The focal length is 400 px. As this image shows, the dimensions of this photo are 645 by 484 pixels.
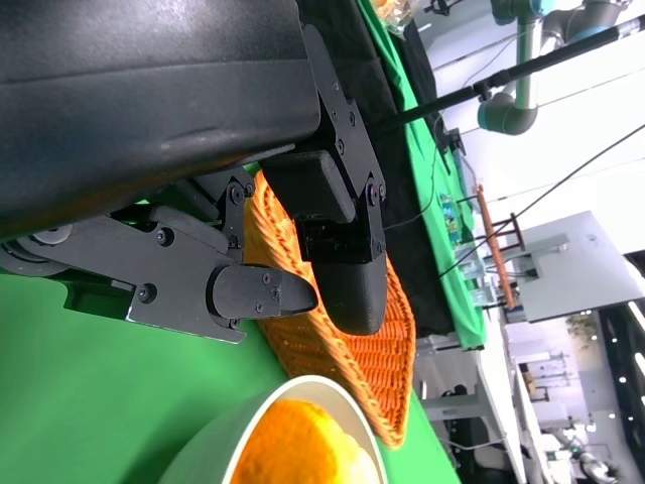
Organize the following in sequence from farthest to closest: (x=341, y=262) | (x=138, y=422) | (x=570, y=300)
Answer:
(x=570, y=300) > (x=138, y=422) > (x=341, y=262)

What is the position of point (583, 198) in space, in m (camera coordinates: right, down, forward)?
(1.250, -0.219, 1.930)

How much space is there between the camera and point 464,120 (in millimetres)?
1845

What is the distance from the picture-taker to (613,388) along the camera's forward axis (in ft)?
15.45

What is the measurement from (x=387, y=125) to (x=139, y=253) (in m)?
0.80

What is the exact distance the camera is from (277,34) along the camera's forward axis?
0.08 m

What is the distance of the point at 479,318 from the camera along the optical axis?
108.3 centimetres

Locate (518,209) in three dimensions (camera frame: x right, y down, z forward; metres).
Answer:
(1.006, -0.177, 2.095)

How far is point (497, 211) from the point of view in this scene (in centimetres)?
212.5

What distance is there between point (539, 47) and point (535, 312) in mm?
864

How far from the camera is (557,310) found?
4.248ft

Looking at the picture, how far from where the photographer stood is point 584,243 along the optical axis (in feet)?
4.72

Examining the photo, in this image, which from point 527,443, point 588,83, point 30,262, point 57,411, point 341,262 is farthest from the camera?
point 527,443

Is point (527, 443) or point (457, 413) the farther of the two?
point (527, 443)

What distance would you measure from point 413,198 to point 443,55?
1.07 metres

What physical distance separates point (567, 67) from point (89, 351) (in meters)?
2.01

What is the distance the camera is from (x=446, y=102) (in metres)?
0.78

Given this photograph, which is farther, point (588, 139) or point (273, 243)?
point (588, 139)

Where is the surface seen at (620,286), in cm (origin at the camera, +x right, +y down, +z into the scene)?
(91.3, 13.9, 122.6)

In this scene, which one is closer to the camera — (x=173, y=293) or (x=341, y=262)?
(x=173, y=293)

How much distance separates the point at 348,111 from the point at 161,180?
72mm

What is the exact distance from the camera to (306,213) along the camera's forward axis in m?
0.12

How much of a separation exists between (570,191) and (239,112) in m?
2.21
